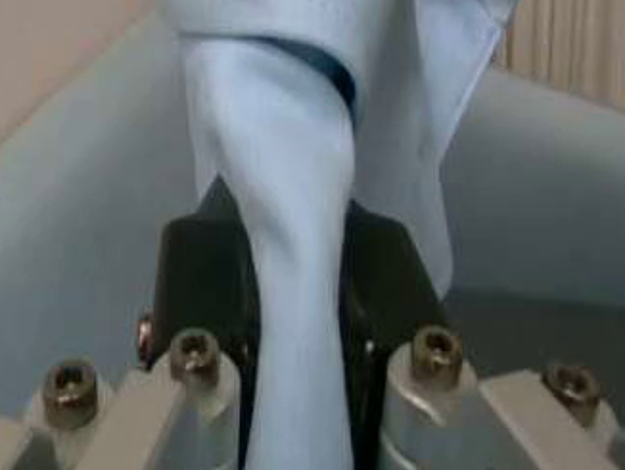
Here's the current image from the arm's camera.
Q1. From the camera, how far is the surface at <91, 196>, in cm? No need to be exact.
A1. Roughly 60 cm.

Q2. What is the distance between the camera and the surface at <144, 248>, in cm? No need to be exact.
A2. Roughly 66 cm.

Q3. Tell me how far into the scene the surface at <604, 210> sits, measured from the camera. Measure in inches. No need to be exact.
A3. Roughly 28 in.

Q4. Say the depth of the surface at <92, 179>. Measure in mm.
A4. Roughly 605 mm.

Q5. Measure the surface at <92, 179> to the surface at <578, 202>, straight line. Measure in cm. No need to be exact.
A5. Roughly 52 cm.

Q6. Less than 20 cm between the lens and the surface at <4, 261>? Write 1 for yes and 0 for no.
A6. 0

